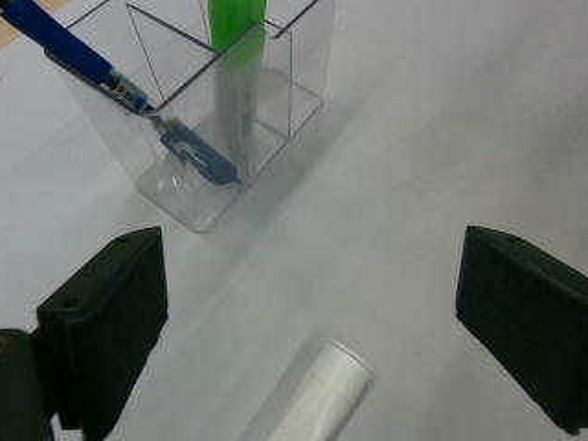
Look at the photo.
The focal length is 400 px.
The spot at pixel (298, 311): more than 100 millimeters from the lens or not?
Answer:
yes
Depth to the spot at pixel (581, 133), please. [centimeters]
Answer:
26.1 centimeters
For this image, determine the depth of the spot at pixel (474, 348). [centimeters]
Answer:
20.1 centimeters
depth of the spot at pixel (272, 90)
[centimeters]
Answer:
19.8 centimeters
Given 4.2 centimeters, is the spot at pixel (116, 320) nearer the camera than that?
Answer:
no
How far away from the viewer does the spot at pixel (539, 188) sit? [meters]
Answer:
0.242 meters
